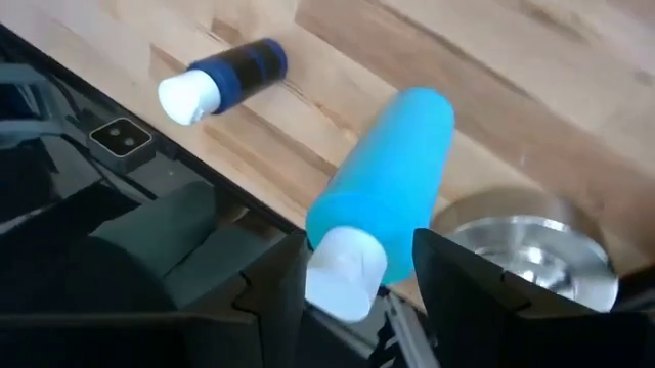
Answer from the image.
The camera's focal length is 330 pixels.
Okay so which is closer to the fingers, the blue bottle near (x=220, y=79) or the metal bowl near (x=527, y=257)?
the blue bottle
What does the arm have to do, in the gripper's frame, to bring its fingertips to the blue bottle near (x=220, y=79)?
left 7.7 cm; up 4.5 cm; forward 10.6 cm
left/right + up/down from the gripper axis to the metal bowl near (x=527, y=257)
right 11.5 cm; down 6.5 cm
